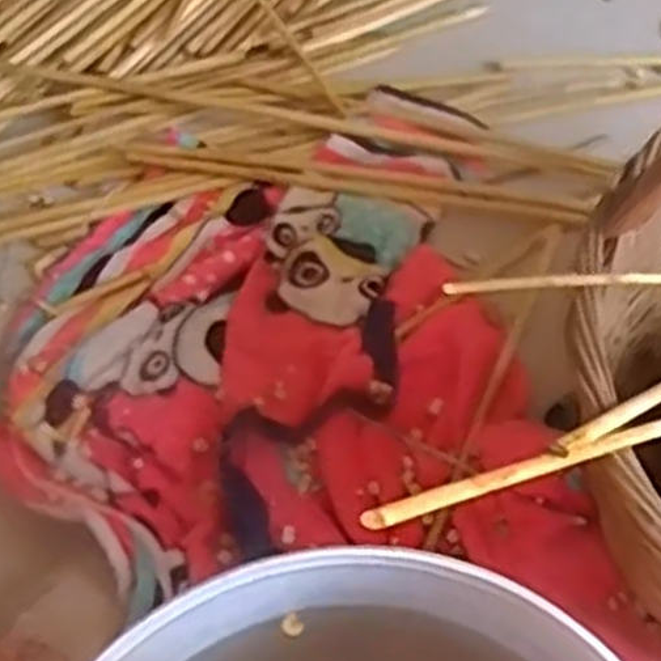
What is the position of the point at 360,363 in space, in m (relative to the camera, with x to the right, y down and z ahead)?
(0.024, 0.025, 0.809)

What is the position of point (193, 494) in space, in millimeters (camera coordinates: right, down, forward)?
(-104, 124, 807)

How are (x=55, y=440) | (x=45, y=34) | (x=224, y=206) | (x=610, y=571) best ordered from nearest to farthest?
(x=610, y=571) → (x=55, y=440) → (x=224, y=206) → (x=45, y=34)

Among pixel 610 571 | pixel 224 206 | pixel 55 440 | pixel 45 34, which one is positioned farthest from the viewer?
pixel 45 34

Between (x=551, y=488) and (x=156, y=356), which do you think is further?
(x=156, y=356)

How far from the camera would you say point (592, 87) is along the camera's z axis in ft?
3.226

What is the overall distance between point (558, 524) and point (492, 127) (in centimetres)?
39.4

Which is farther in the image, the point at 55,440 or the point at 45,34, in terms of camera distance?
the point at 45,34

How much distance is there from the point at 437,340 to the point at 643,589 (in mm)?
248

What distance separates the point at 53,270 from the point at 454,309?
0.343 m

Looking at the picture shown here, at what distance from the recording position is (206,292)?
87.7 centimetres

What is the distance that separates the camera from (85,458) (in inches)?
32.34

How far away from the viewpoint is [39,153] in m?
0.960

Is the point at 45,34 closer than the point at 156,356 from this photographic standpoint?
No

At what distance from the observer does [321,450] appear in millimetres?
798

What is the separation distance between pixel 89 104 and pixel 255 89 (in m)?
0.156

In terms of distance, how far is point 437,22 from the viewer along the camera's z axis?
1.004 metres

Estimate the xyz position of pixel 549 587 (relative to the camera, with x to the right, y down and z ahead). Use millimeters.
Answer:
(151, 176, 717)

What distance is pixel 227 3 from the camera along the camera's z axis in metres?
0.995

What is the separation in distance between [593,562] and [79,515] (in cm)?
37.0

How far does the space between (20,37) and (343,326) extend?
1.490 feet

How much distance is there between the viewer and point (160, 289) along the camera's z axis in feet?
2.875

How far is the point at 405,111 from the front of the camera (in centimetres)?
95.3
